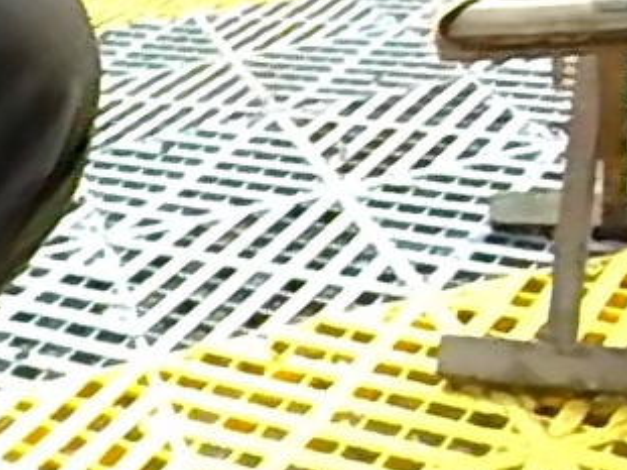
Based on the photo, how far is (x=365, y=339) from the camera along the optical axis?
88.2 centimetres

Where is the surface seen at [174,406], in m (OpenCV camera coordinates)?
(-0.090, 0.111, 0.833)

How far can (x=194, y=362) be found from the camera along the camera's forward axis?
0.883 m

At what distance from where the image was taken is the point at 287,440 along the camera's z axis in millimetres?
782

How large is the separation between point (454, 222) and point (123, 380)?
0.309 m

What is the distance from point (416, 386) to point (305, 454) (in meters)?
0.099

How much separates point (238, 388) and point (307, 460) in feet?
0.307

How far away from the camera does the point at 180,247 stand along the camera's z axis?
40.89 inches

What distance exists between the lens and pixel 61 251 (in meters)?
1.052

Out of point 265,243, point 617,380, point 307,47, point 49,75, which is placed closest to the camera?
point 49,75

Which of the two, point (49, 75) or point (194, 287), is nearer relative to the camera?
point (49, 75)

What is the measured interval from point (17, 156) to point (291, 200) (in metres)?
0.783

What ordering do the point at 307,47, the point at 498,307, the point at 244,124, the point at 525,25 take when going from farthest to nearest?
the point at 307,47 > the point at 244,124 > the point at 498,307 > the point at 525,25

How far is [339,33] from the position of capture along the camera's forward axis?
155.6 centimetres

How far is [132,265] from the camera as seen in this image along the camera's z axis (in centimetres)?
101.4

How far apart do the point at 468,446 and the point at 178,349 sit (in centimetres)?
23.4

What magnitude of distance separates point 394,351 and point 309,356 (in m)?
0.057

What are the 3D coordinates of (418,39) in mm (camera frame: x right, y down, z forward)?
(118, -221, 1499)

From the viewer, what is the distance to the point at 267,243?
1045 millimetres

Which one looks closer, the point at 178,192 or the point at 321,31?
the point at 178,192

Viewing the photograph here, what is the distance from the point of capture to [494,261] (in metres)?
0.974

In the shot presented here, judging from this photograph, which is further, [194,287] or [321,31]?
[321,31]

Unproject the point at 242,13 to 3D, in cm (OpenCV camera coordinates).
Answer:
(-8.9, -27.6, 163.7)
